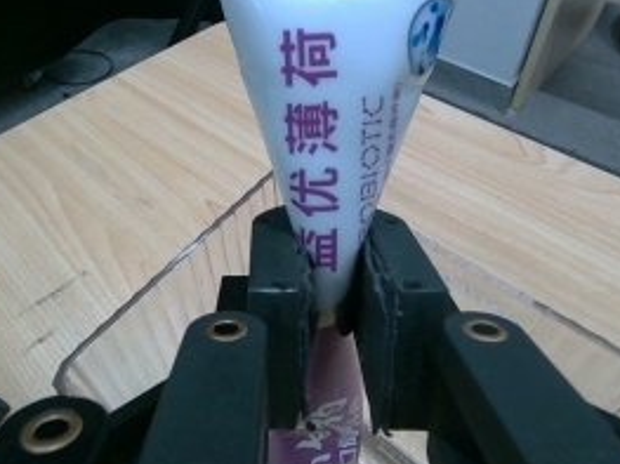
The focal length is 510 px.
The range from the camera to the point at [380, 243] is 89 mm.
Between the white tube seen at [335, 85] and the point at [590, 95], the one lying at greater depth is the point at [590, 95].
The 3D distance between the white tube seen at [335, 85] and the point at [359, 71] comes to 4 mm.
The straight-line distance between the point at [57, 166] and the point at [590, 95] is 1460 mm.
